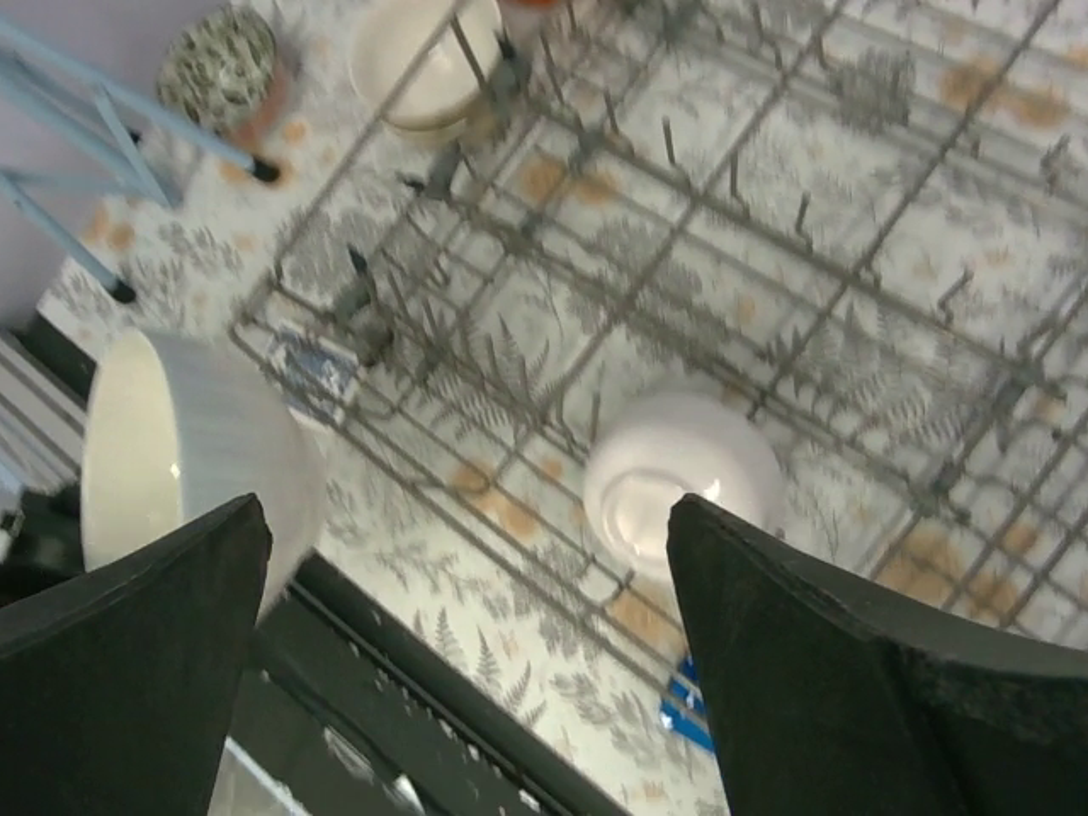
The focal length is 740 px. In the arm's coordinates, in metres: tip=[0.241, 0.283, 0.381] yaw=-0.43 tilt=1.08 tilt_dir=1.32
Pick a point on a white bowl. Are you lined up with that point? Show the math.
White bowl: pixel (199, 441)
Where the gripper would land if lowered vertically: (628, 531)
Error right in the image ≈ -0.095 m
Error up in the image ≈ 0.022 m
Image right, in the arm's axes = (cos(yaw), sin(yaw)) = (cos(-0.43), sin(-0.43)) = (0.909, -0.417)
Image up, in the arm's axes = (-sin(yaw), cos(yaw)) = (0.417, 0.909)
Move = error right × image right + error up × image up = -0.095 × (0.909, -0.417) + 0.022 × (0.417, 0.909) = (-0.077, 0.060) m
New position = tip + move = (0.241, 0.283) + (-0.077, 0.060) = (0.164, 0.343) m
Length of the move = √((-0.077)² + 0.060²) = 0.098 m
Lined up (within 0.02 m)? 0.098 ≥ 0.02, so no
